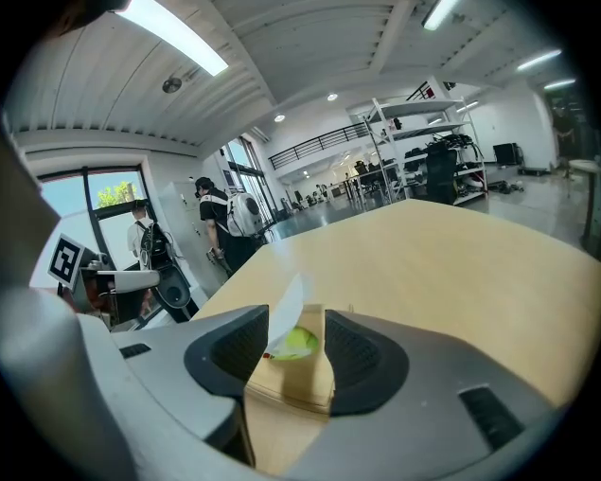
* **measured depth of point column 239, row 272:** 2.1 ft.
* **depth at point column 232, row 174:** 11.2 ft.
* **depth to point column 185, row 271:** 5.5 ft.
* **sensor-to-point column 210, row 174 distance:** 8.7 ft.
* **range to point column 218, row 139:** 7.0 ft.
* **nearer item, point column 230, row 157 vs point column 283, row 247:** Point column 283, row 247.
